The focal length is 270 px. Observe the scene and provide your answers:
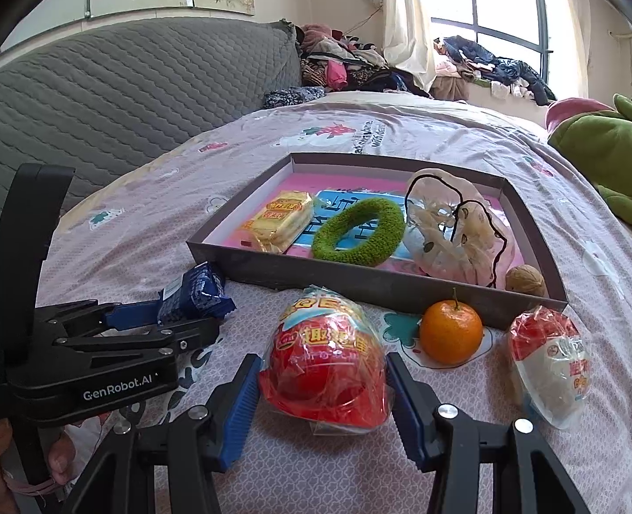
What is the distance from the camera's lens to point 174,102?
28.25 inches

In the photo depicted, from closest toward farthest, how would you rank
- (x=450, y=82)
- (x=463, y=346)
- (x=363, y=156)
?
(x=463, y=346) → (x=363, y=156) → (x=450, y=82)

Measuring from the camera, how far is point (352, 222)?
0.750ft

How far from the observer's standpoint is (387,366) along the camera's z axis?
0.323 ft

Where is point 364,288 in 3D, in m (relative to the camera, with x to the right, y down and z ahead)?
(0.031, 0.020, 0.171)

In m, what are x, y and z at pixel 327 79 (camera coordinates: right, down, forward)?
(0.060, -1.147, 1.468)

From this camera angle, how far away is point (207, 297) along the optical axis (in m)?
0.167

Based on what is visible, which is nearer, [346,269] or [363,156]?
[346,269]

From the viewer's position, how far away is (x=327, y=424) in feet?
0.276

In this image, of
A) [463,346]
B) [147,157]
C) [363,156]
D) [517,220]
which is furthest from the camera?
[147,157]

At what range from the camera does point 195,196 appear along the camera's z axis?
348 mm

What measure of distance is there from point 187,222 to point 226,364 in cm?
20.2

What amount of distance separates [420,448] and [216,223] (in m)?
0.243

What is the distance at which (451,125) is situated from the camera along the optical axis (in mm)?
572

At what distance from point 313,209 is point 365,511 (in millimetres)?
241

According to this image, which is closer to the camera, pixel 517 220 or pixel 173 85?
pixel 517 220

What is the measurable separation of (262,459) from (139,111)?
89.9cm

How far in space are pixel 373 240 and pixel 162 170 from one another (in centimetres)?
51.1

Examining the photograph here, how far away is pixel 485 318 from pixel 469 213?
3.16 inches

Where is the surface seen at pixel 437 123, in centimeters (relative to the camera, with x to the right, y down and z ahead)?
(30.5, -35.3, 58.7)

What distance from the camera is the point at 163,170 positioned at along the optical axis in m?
0.484

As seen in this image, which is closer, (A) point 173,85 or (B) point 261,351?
(B) point 261,351

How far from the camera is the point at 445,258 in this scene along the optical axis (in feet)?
0.561
